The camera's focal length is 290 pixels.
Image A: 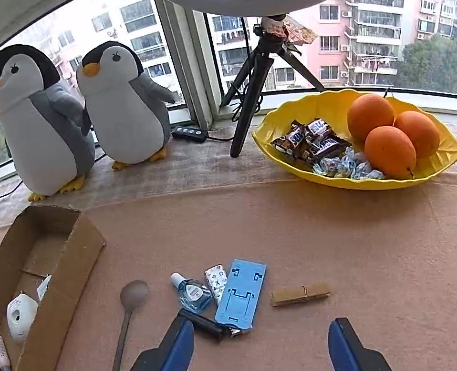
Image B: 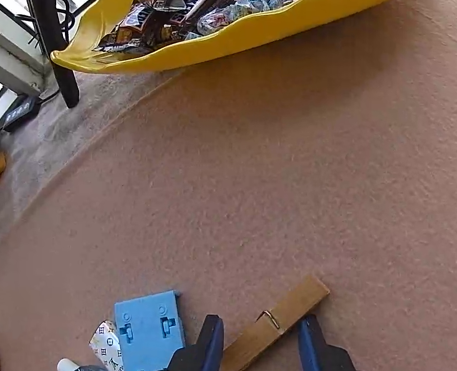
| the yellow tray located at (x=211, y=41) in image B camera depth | 13 centimeters. |
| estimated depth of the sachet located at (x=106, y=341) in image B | 13 centimeters. |
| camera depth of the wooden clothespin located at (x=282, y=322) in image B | 11 centimeters. |
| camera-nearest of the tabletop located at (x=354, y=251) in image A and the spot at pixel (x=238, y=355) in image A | The spot at pixel (x=238, y=355) in image A. |
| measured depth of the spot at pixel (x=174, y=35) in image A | 40 centimeters. |
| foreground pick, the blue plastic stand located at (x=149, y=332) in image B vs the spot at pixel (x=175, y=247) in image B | The blue plastic stand located at (x=149, y=332) in image B. |
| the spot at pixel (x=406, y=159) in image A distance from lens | 33 centimeters. |
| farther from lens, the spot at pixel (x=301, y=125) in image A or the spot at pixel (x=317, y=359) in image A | The spot at pixel (x=301, y=125) in image A. |
